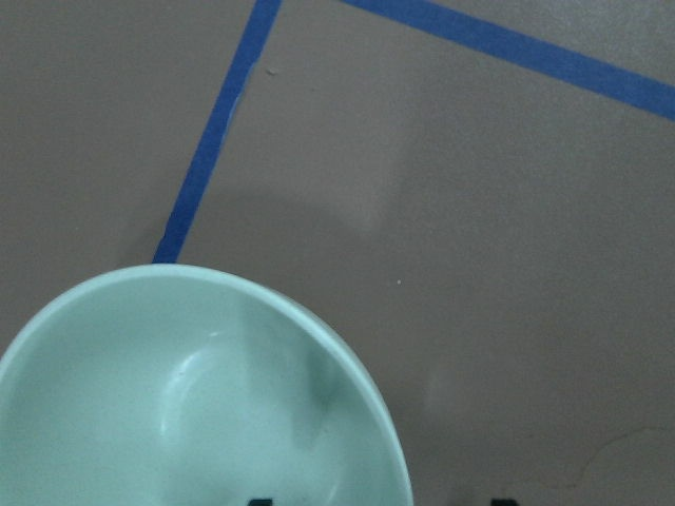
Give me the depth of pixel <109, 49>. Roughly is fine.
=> 20 centimetres.
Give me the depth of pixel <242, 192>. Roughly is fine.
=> 19 centimetres.
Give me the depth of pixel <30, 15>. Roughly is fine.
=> 20 centimetres.
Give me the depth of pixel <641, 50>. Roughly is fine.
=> 16 centimetres.
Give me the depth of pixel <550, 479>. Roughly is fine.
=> 17 centimetres.
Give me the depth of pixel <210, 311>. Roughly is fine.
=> 16 centimetres.
